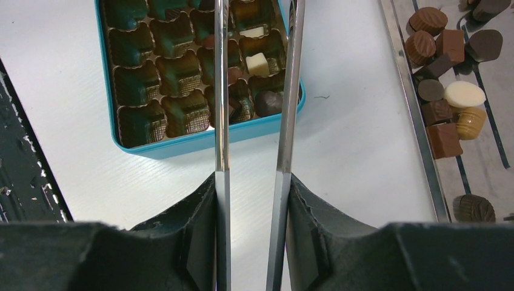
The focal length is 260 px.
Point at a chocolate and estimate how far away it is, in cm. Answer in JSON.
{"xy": [484, 43], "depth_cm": 27.2}
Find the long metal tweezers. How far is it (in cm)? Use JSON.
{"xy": [286, 137], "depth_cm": 11.5}
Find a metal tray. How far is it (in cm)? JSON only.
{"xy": [477, 173], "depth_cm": 26.9}
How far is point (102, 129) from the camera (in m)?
0.303
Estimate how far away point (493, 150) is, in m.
0.271
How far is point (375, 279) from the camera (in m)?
0.042
